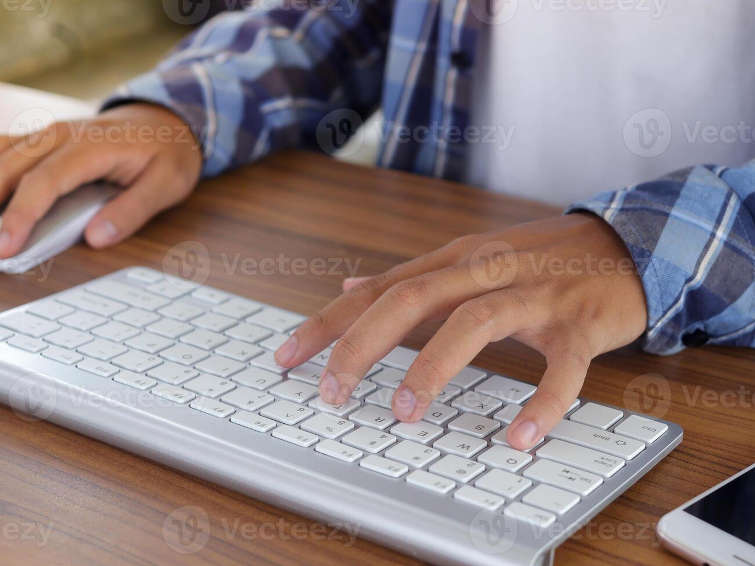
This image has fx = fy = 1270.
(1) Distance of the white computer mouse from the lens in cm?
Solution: 64.5 cm
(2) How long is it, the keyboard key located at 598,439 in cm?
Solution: 3.4 cm
